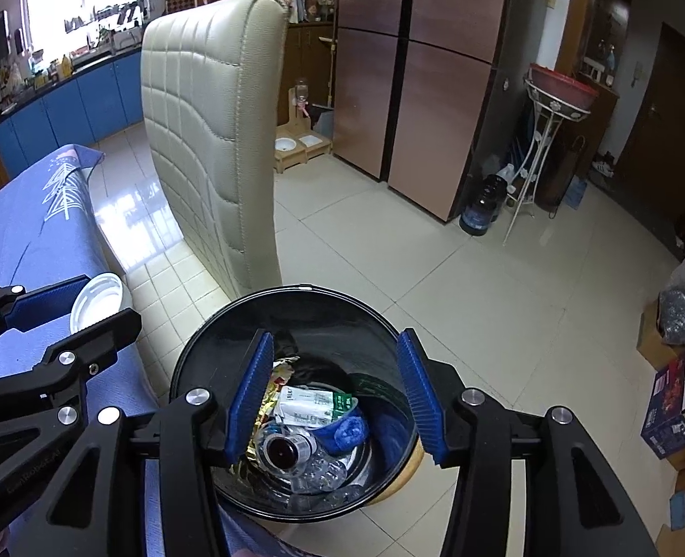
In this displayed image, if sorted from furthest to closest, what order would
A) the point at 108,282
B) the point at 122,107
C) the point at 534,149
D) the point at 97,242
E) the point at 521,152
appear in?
the point at 122,107, the point at 521,152, the point at 534,149, the point at 97,242, the point at 108,282

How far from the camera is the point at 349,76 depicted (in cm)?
133.6

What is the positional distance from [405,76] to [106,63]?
2.595 metres

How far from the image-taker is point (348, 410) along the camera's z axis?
1.312 feet

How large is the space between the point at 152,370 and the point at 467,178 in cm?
133.2

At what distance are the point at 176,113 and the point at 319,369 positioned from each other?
1.346 ft

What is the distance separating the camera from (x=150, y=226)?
4.536 ft

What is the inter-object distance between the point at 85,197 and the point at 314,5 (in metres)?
1.771

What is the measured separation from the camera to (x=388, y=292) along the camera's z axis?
117.9 cm

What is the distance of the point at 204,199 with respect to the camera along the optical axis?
35.3 cm

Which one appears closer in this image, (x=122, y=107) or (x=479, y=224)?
(x=479, y=224)

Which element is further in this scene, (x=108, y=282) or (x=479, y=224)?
(x=479, y=224)

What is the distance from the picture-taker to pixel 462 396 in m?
0.076

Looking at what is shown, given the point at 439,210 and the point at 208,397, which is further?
the point at 439,210

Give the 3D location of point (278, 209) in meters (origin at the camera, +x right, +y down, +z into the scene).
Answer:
(-0.308, -0.334, 1.459)

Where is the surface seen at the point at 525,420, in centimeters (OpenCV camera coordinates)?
(5.2, 4.1, 7.1)

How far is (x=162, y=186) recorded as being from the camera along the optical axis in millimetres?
528

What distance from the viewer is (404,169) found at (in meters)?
1.436

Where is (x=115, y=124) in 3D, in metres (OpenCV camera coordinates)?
(-2.143, -1.427, 2.092)

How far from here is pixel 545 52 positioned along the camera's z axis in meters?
1.001

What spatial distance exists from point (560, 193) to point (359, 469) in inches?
72.59

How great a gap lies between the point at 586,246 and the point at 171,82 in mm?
2065

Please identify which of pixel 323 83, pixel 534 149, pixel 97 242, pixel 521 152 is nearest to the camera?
pixel 97 242
